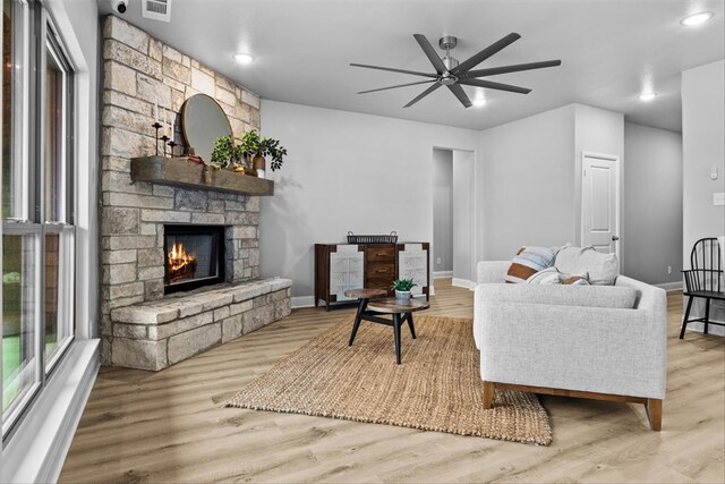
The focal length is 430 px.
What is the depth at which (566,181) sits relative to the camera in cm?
549

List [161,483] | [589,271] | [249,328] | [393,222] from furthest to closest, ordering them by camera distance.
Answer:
[393,222]
[249,328]
[589,271]
[161,483]

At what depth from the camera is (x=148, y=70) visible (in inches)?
136

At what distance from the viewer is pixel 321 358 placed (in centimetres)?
321

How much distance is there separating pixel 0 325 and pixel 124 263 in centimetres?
211

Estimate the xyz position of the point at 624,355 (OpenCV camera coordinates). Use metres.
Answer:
(1.28, 0.55, 2.08)

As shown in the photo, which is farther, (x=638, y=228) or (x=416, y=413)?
(x=638, y=228)

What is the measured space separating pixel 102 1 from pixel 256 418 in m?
2.94

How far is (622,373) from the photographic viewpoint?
2.09m

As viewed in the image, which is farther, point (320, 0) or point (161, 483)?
point (320, 0)

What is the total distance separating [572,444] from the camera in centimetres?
195

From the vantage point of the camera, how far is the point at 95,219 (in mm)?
2994

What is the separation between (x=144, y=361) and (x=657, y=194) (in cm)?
742

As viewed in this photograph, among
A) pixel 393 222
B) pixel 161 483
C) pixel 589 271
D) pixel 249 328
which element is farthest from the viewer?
pixel 393 222

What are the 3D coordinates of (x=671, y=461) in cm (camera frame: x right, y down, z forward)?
(131, 93, 182)

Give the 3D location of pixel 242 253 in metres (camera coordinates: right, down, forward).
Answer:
(-1.30, 0.12, 4.66)

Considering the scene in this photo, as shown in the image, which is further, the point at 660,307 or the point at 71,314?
the point at 71,314

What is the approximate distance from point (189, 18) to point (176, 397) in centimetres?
271

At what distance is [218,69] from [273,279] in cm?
225

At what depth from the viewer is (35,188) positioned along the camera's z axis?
1.94 m

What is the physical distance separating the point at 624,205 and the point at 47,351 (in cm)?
694

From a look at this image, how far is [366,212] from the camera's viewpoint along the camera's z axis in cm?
596

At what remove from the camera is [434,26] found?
334 centimetres
